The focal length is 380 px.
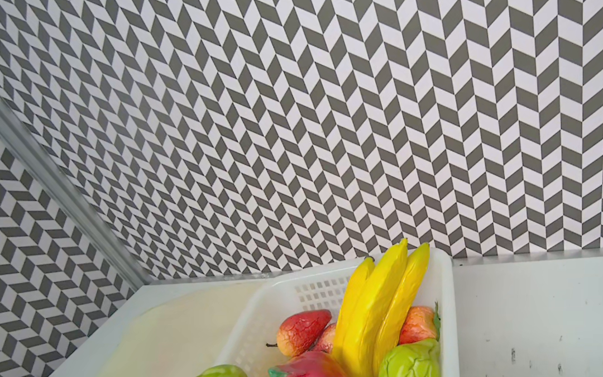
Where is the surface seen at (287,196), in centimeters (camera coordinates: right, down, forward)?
(-1.7, 1.7, 65.2)

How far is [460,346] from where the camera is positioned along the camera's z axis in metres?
0.411

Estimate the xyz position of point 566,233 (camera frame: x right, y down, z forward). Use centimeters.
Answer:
(36.9, 5.5, 45.1)

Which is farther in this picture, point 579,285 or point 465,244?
point 465,244

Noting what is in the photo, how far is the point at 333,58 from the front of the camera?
50.2 centimetres

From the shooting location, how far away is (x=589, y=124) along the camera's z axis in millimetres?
388

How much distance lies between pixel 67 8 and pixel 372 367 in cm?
61.4

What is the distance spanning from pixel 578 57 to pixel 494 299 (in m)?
0.290

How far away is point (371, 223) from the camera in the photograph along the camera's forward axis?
60.1 centimetres

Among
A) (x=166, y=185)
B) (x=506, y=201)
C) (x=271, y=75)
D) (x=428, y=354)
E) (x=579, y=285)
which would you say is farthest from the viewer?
(x=166, y=185)

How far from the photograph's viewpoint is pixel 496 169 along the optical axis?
0.466 m

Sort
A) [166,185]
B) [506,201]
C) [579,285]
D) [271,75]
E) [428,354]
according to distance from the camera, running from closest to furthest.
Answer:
1. [428,354]
2. [579,285]
3. [506,201]
4. [271,75]
5. [166,185]

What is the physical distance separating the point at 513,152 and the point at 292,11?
0.317 metres

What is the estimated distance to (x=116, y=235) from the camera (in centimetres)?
91.3

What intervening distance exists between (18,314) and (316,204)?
0.605m

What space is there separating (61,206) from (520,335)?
90.6 centimetres

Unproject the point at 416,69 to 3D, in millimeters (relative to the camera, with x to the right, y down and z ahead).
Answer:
(143, -135, 458)

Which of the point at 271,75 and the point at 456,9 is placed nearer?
the point at 456,9

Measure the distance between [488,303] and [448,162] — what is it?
0.189 metres

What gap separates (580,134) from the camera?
39.6cm

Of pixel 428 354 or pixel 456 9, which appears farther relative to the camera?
pixel 456 9

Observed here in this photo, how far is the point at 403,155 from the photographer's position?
520 millimetres

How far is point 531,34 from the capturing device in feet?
1.253
